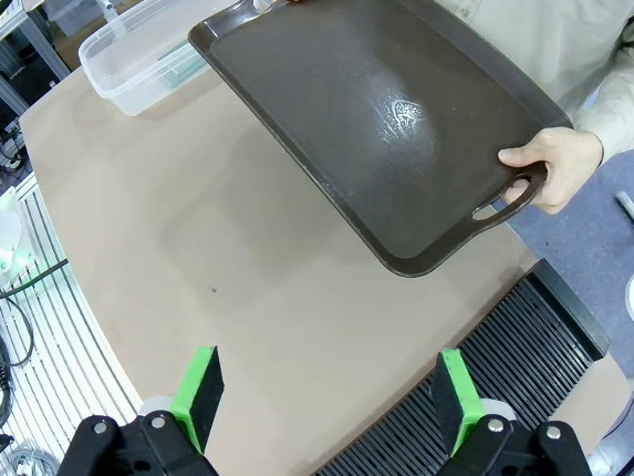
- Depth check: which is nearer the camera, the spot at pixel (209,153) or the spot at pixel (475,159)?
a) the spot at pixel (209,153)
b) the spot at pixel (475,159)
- b
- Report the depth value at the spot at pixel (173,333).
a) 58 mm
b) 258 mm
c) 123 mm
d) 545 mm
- d
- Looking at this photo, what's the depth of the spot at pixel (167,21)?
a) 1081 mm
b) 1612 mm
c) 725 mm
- c
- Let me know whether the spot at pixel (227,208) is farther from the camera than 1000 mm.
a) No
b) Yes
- a
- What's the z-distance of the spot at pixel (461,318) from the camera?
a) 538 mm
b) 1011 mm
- a
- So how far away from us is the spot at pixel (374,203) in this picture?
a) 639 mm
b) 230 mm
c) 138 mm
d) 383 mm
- d
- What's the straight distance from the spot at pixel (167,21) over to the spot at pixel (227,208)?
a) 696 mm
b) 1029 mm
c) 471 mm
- c
